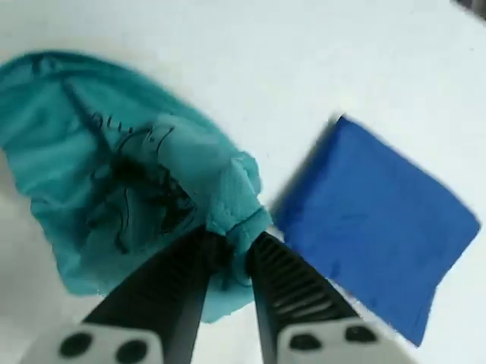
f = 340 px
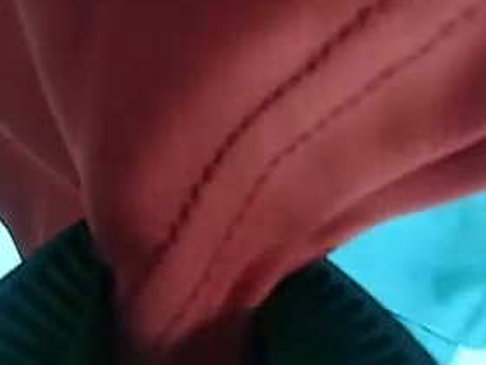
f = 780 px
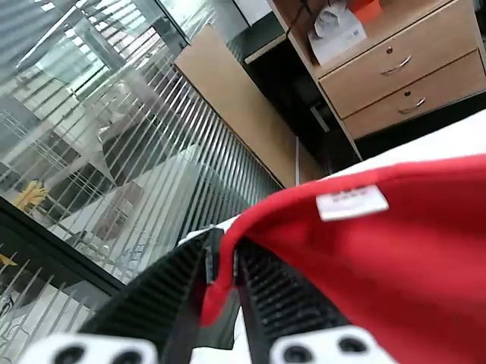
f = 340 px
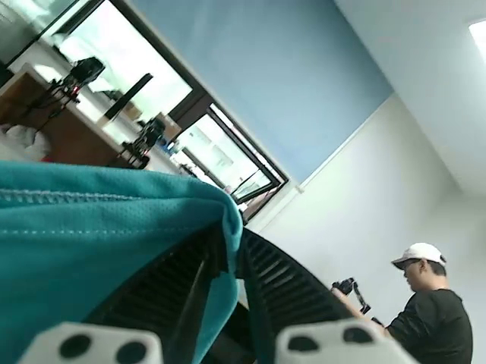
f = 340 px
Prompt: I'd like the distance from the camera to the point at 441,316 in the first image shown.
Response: about 34.1 centimetres

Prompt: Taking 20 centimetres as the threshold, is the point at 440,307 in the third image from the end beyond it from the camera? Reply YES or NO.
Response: YES

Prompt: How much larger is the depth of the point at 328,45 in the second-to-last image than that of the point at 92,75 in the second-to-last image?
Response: about 43.1 centimetres

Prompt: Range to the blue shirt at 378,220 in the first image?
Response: about 31.3 centimetres

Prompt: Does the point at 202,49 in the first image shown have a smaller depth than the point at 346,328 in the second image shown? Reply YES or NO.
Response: NO

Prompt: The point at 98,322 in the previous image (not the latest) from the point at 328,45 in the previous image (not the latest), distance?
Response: about 154.3 centimetres

